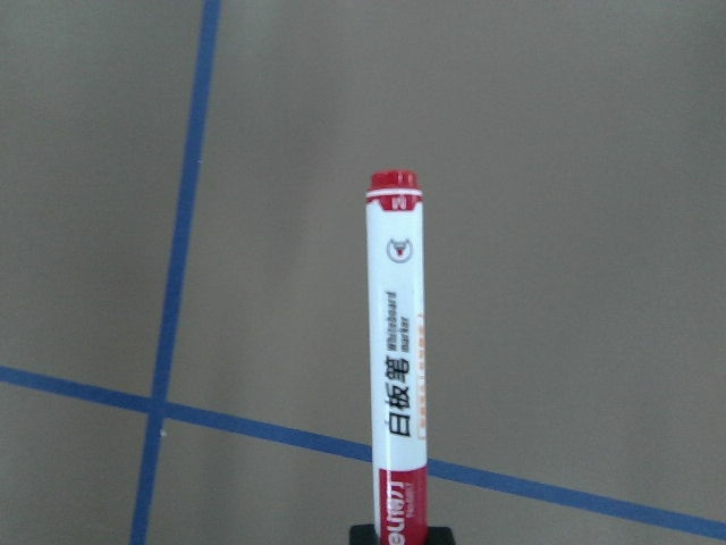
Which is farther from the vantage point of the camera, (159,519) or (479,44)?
(159,519)

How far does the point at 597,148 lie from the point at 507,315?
0.103 m

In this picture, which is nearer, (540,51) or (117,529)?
(540,51)

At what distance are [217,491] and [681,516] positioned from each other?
26.4 cm

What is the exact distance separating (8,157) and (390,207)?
0.926ft

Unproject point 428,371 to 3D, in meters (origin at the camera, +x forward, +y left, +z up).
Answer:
(0.299, -0.037, -0.055)

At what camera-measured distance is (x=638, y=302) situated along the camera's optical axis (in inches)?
11.37

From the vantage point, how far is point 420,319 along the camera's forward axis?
0.132 metres

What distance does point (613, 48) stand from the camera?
0.928ft

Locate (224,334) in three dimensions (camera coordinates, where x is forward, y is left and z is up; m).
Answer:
(0.305, 0.080, -0.034)

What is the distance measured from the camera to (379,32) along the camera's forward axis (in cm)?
29.1

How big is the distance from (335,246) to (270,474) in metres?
0.138

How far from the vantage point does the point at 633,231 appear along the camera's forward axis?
287 millimetres

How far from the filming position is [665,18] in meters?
0.281

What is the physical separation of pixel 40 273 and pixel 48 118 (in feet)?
0.295

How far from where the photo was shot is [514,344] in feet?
0.966

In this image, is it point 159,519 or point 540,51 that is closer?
point 540,51

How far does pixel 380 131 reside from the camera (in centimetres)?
29.4

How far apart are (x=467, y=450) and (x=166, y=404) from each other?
177 millimetres

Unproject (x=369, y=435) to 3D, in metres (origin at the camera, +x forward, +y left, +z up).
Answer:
(0.303, -0.004, -0.092)

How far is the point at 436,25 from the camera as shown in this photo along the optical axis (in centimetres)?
28.9
